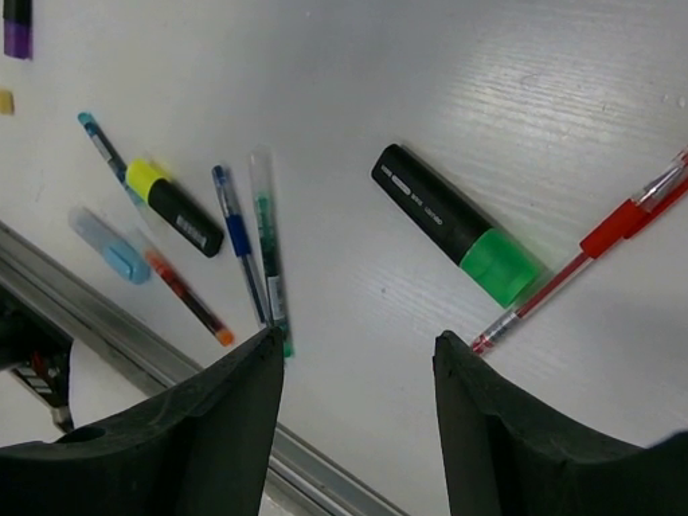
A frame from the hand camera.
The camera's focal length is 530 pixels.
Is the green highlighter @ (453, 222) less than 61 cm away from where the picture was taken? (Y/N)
Y
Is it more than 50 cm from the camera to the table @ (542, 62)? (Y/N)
N
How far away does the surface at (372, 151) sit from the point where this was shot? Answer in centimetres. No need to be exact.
30 cm from the camera.
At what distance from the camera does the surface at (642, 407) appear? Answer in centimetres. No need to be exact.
Somewhere near 23 cm.
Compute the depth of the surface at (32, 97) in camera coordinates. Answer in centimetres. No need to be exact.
Roughly 54 cm from the viewpoint.
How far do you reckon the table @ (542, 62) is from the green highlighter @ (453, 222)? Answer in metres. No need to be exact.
Straight line: 0.08 m.
